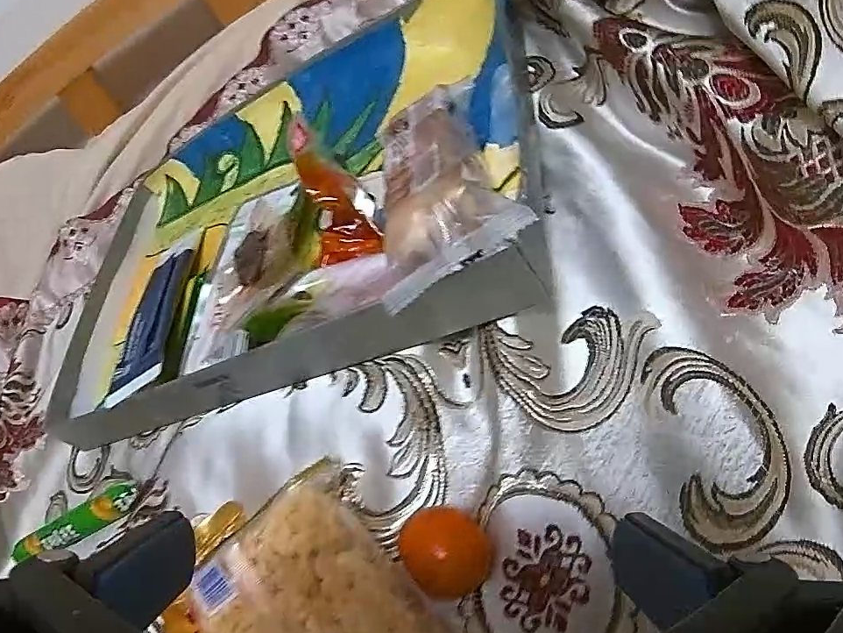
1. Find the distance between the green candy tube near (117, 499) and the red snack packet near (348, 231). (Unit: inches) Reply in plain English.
Around 7.7 in.
